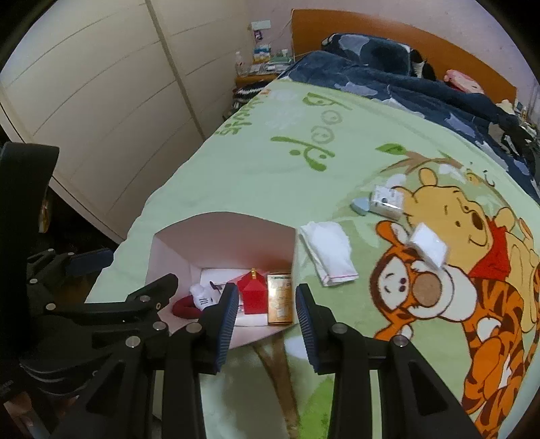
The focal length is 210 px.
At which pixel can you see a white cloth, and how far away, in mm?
(327, 256), 345 mm

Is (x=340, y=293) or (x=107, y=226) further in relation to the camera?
(x=107, y=226)

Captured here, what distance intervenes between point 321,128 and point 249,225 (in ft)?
1.604

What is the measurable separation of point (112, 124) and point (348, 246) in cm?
108.7

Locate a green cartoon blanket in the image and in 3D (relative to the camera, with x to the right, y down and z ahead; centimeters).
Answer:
[263, 175], at (-0.7, -14.3, 49.9)

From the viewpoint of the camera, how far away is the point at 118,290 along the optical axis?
1.309 feet

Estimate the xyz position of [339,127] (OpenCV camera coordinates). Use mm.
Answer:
(234, -338, 570)

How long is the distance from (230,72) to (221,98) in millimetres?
239

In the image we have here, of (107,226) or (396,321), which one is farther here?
(107,226)

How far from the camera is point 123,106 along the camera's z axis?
0.693m

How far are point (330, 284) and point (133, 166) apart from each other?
1088mm

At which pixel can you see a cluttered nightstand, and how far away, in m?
(259,68), 1.257 m

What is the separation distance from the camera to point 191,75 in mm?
948

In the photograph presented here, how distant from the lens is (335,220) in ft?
1.369

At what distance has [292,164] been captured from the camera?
506mm

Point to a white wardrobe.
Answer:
[101, 91]

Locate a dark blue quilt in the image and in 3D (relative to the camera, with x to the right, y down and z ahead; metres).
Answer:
(388, 81), at (0.672, -0.833, 0.759)

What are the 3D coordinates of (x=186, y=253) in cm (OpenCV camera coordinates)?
(-13.3, 3.3, 32.9)

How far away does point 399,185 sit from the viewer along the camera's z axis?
432 millimetres

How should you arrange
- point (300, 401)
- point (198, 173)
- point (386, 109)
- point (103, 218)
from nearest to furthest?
point (300, 401) < point (198, 173) < point (386, 109) < point (103, 218)

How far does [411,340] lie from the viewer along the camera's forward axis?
271mm

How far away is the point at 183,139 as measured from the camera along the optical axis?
1146 mm

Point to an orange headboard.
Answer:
(405, 37)
